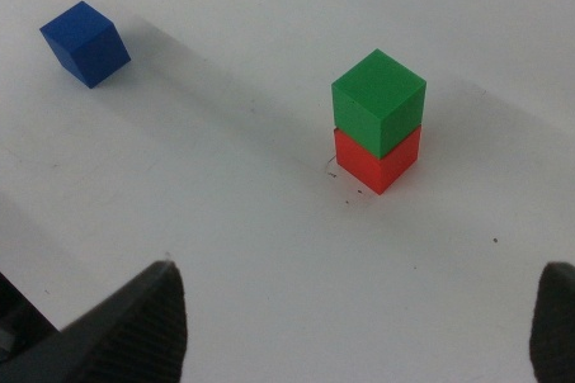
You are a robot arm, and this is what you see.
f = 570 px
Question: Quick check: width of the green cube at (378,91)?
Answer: 70 millimetres wide.

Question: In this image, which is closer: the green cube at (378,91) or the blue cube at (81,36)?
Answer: The green cube sits closer.

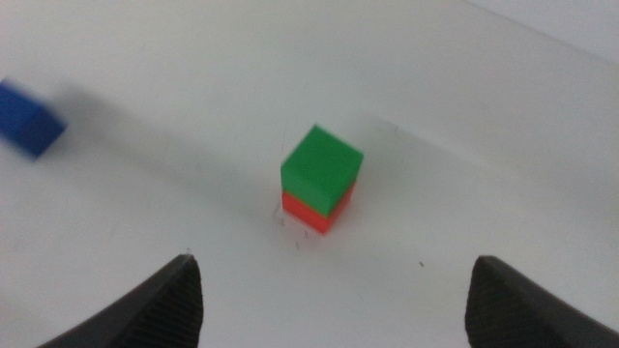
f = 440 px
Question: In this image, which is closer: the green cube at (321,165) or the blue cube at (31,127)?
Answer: The green cube sits closer.

